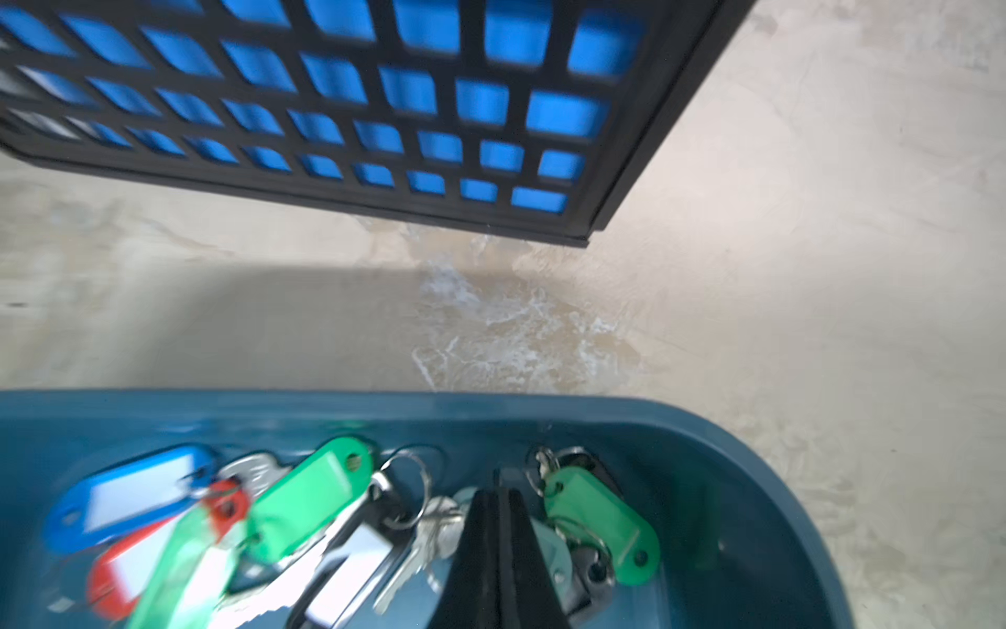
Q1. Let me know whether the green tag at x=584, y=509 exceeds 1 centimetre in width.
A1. yes

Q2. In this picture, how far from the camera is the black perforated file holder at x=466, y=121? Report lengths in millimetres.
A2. 109 millimetres

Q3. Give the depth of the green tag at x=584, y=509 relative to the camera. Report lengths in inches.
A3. 5.2 inches

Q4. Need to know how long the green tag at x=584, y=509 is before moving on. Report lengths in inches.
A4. 2.1 inches

